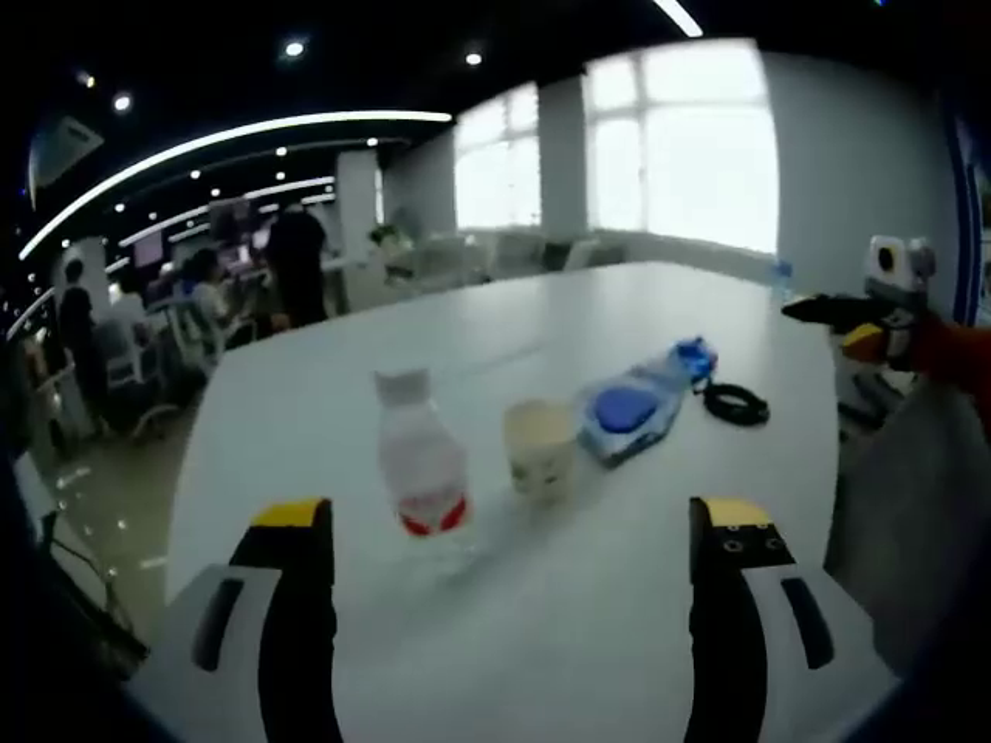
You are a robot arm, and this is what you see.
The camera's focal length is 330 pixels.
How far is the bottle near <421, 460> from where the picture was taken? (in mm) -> 172 millimetres
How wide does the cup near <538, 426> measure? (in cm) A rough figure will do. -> 6 centimetres
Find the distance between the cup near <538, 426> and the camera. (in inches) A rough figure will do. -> 11 inches
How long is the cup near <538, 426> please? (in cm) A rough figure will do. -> 10 centimetres
